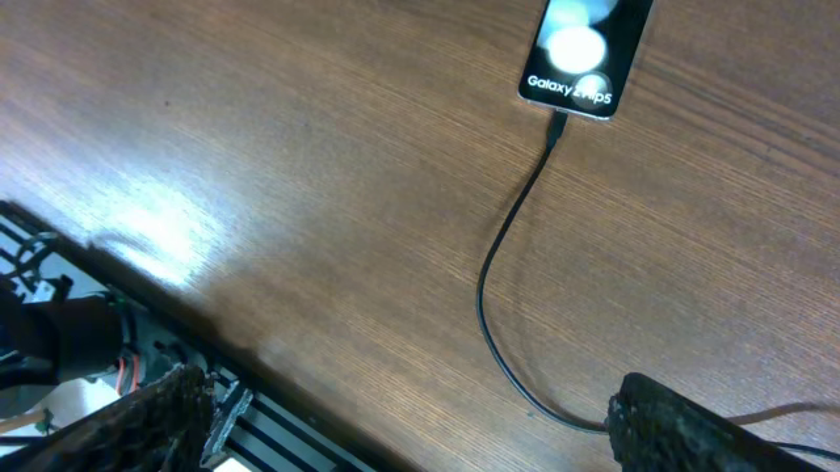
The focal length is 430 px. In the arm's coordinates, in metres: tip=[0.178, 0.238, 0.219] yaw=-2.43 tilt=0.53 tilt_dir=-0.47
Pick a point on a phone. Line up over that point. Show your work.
Phone: pixel (591, 30)
Going straight down, the gripper lands at: (482, 299)
Offset right in the picture ≈ 0.078 m
Offset up in the picture ≈ 0.194 m
Picture right, in the arm's axes = (cos(yaw), sin(yaw)) = (cos(-2.43), sin(-2.43)) = (-0.757, -0.653)
Picture up, in the arm's axes = (-sin(yaw), cos(yaw)) = (0.653, -0.757)
Move = offset right × picture right + offset up × picture up = 0.078 × (-0.757, -0.653) + 0.194 × (0.653, -0.757) = (0.068, -0.198) m
Goal = tip + move = (0.178, 0.238) + (0.068, -0.198) = (0.246, 0.040) m
Length of the move = √(0.068² + (-0.198)²) = 0.209 m
Already lined up (within 0.02 m)? 0.209 ≥ 0.02, so no
